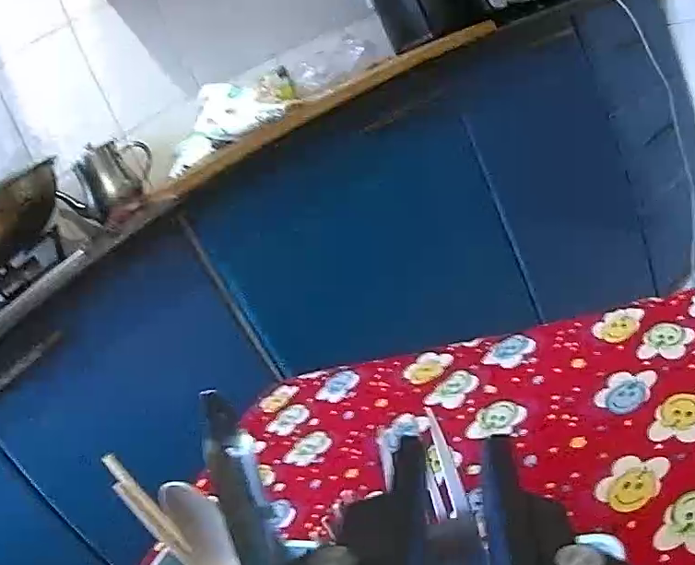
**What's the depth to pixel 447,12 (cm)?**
~107.6 cm

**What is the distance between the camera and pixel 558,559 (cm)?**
~7.2 cm

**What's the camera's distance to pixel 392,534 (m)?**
~0.089 m

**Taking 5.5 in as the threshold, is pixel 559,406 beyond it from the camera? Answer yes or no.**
yes

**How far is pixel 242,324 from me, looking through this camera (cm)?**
~76.8 cm

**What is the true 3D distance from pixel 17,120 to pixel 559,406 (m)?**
~1.162 m

